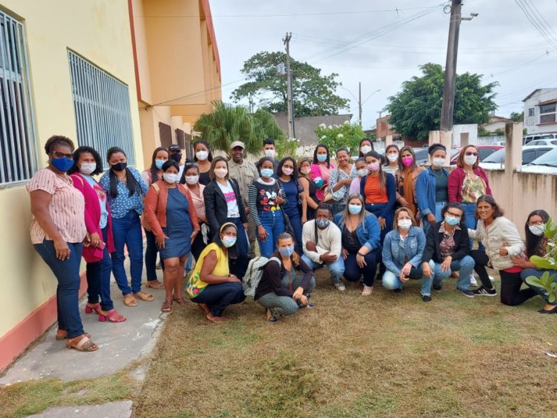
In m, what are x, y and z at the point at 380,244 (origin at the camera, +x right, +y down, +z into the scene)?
(1.23, 0.43, 5.28)

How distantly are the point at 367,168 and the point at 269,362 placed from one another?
2.84 m

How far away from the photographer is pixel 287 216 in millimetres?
5471

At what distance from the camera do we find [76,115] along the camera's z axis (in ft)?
18.1

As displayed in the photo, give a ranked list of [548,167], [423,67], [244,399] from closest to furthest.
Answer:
[244,399] < [548,167] < [423,67]

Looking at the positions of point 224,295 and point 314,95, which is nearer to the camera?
point 224,295

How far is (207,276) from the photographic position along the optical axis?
13.7ft

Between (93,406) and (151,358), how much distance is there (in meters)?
0.72

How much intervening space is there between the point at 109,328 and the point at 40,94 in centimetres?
241

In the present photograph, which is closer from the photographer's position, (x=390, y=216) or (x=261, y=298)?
(x=261, y=298)

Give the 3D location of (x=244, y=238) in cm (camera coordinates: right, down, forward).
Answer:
(-38, 33, 486)

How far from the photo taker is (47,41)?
15.1 ft

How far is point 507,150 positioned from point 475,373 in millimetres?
5348

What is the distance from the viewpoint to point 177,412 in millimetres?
2791

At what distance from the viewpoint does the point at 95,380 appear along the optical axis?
3179 millimetres

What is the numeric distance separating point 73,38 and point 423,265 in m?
4.96

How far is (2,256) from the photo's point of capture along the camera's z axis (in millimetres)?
3409

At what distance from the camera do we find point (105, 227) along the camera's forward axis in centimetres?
429

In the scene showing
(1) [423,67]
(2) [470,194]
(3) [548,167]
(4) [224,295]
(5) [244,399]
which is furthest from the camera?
(1) [423,67]

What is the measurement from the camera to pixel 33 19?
4.31 m

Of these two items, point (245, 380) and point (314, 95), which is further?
point (314, 95)

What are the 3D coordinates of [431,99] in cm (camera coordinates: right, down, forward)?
(1117, -798, 3173)

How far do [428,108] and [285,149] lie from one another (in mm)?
18390
